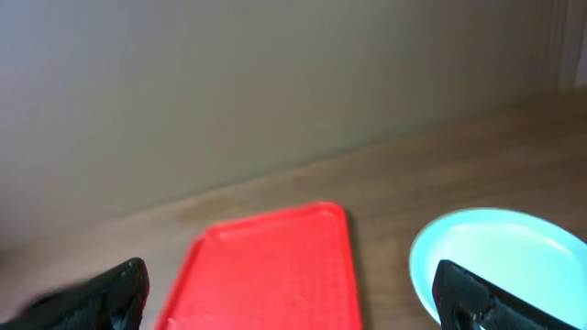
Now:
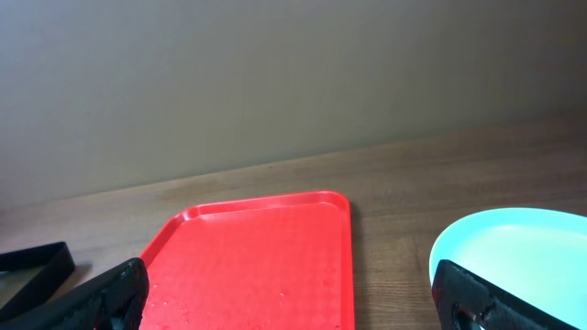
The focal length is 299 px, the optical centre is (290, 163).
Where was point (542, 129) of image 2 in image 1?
[502, 127]
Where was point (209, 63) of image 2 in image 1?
[206, 95]
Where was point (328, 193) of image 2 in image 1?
[326, 205]
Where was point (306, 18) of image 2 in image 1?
[290, 49]
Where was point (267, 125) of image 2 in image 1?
[264, 143]
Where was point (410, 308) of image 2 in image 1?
[398, 301]
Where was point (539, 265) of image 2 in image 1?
[491, 257]
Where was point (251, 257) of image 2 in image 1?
[269, 269]
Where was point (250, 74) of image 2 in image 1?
[245, 101]
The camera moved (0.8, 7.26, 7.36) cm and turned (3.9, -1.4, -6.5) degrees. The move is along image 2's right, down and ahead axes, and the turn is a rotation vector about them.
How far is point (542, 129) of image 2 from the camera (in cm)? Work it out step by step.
Same point in image 1: (502, 127)
Lens distortion: small
Corrected for the turn = (502, 127) rotated by (-3.9, 1.4, 6.5) degrees = (514, 172)
Parallax in y = 172 - 129 = 43 px
Pixels from centre = 172 - 163 = 9 px
Depth = (focal length · move down - pixels from centre · move ahead) / parallax = (299 · 7.26 - 9 · 7.36) / 43 = (2170.74 - 66.24) / 43 = 2104.5 / 43 = 48.9 cm
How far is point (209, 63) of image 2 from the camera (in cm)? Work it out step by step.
Same point in image 1: (206, 95)
Lens distortion: small
Corrected for the turn = (206, 95) rotated by (-3.9, 1.4, 6.5) degrees = (222, 108)
Parallax in y = 108 - 63 = 45 px
Pixels from centre = 108 - 163 = -55 px
Depth = (focal length · move down - pixels from centre · move ahead) / parallax = (299 · 7.26 - (-55) · 7.36) / 45 = (2170.74 - (-404.8)) / 45 = 2575.54 / 45 = 57.2 cm
